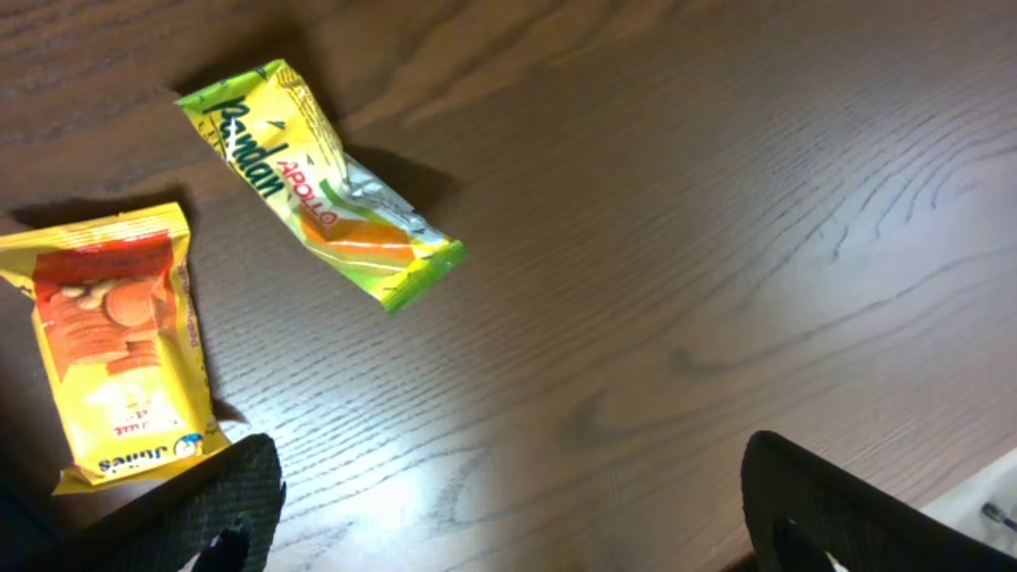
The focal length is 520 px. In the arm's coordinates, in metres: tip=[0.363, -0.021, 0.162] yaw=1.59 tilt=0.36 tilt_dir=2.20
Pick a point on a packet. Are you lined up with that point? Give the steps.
Packet: pixel (256, 116)
Spot straight below the gripper: (405, 287)
Offset right in the picture ≈ -0.055 m
Offset up in the picture ≈ 0.073 m
Picture right, in the arm's axes = (cos(yaw), sin(yaw)) = (cos(1.59), sin(1.59)) = (-0.019, 1.000)
Picture up, in the arm's axes = (-sin(yaw), cos(yaw)) = (-1.000, -0.019)
Move = offset right * picture right + offset up * picture up = -0.055 * (-0.019, 1.000) + 0.073 * (-1.000, -0.019) = (-0.072, -0.056) m
Goal = tip + move = (0.363, -0.021) + (-0.072, -0.056) = (0.291, -0.077) m
Distance to move = sqrt((-0.072)^2 + (-0.056)^2) = 0.091 m
Lined up (within 0.02 m)? 0.091 >= 0.02, so no
